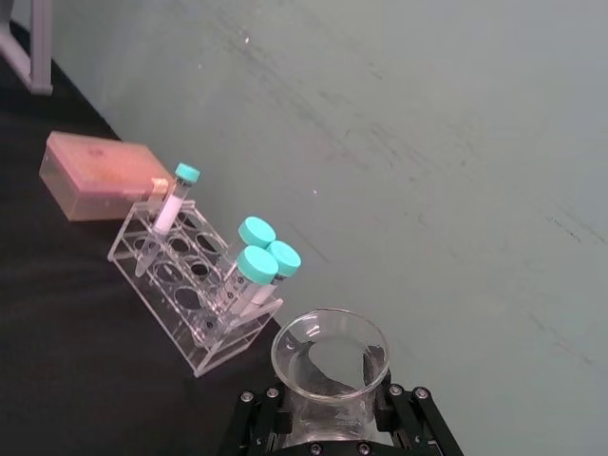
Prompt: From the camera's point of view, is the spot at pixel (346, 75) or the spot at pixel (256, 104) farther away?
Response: the spot at pixel (256, 104)

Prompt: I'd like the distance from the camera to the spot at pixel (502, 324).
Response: 58.0 cm

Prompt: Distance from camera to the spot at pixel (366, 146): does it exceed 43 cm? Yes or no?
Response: yes

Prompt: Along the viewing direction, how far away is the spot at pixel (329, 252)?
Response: 71.4 cm

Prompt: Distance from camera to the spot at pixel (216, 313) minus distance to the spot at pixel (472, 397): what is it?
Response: -29.4 cm

